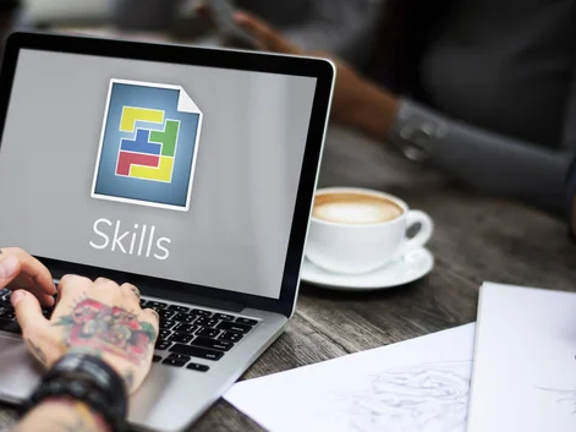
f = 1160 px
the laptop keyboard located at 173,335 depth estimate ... 89.6 cm
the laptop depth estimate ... 97.3 cm
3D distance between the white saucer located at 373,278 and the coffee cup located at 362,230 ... 4.7 cm
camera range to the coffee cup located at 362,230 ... 100.2 cm
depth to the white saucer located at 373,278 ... 102.1 cm
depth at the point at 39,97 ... 101.7 cm
